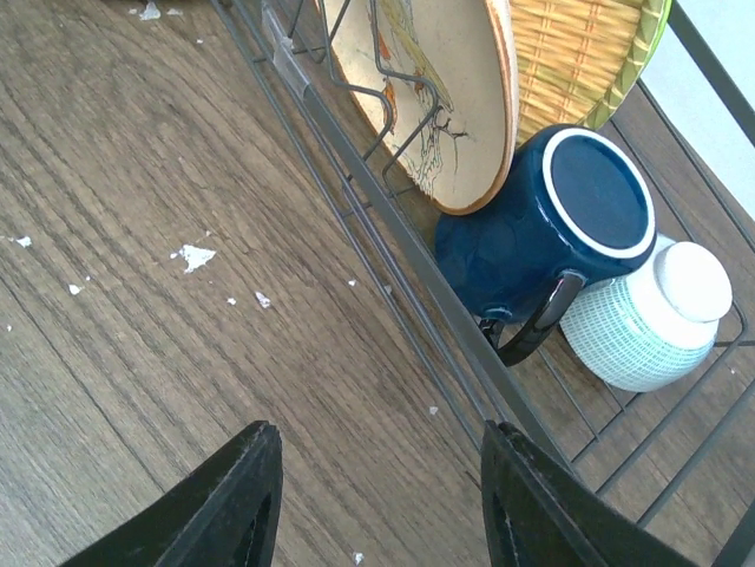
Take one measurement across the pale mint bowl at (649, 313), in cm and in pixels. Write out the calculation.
True span ≈ 9.6 cm
Edge pixels: (588, 366), (722, 267)
Span in the image = √((722 − 588)² + (366 − 267)²) = 167 px
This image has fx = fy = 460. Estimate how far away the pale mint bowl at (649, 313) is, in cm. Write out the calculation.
Depth = focal length × true span ÷ span in the image = 460 × 9.6 ÷ 167 = 26.4 cm
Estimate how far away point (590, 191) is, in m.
0.219
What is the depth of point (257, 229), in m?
0.265
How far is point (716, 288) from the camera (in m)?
0.264
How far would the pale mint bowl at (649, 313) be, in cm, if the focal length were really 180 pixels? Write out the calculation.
Depth = focal length × true span ÷ span in the image = 180 × 9.6 ÷ 167 = 10.3 cm
